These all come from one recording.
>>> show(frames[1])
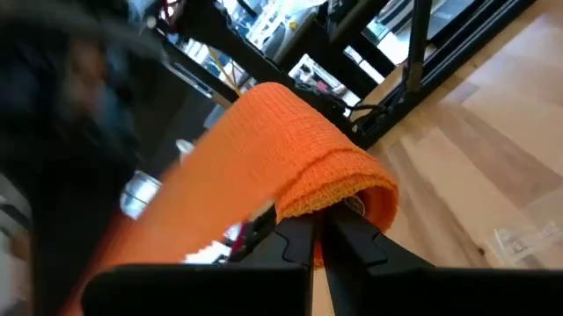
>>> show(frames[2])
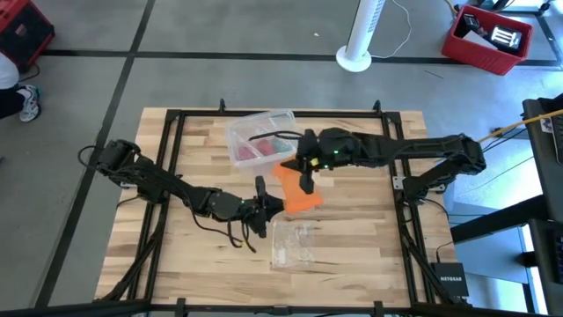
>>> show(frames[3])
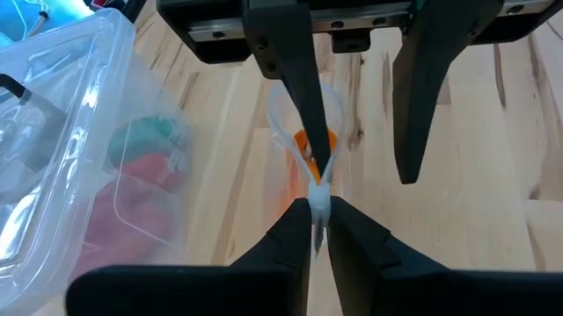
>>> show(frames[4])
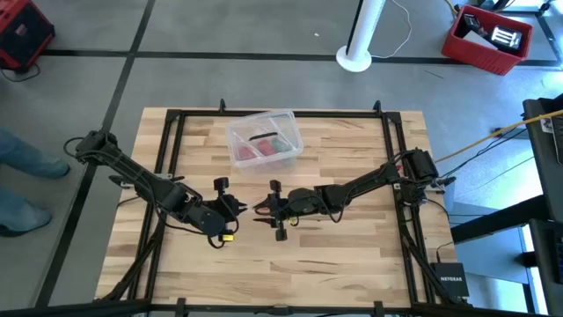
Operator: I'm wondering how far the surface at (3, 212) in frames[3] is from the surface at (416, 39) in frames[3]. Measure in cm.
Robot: about 27.2 centimeters
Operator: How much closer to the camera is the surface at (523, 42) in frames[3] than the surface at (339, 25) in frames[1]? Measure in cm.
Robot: 50.0 centimeters
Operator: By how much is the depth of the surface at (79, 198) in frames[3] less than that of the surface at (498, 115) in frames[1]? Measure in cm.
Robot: 17.1 centimeters
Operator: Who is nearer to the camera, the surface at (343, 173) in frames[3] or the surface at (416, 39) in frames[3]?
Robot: the surface at (416, 39) in frames[3]
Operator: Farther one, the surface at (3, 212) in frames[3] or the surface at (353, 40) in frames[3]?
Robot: the surface at (3, 212) in frames[3]
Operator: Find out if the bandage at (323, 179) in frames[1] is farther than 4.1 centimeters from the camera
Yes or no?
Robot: yes
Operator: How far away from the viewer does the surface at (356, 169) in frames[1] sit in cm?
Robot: about 9.3 centimeters
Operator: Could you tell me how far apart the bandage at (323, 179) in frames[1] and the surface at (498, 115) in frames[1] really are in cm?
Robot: about 37.2 centimeters
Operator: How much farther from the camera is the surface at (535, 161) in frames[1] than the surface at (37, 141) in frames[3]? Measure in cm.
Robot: 5.7 centimeters
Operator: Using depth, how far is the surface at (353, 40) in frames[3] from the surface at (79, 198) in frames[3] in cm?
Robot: about 19.3 centimeters
